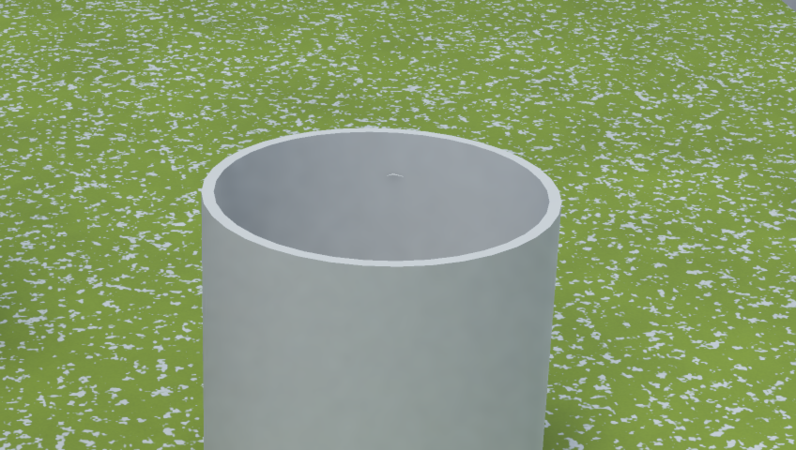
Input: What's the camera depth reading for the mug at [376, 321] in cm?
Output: approximately 41.0 centimeters
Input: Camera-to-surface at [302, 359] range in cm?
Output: approximately 41.8 centimeters
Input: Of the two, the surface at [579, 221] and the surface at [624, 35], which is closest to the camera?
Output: the surface at [579, 221]
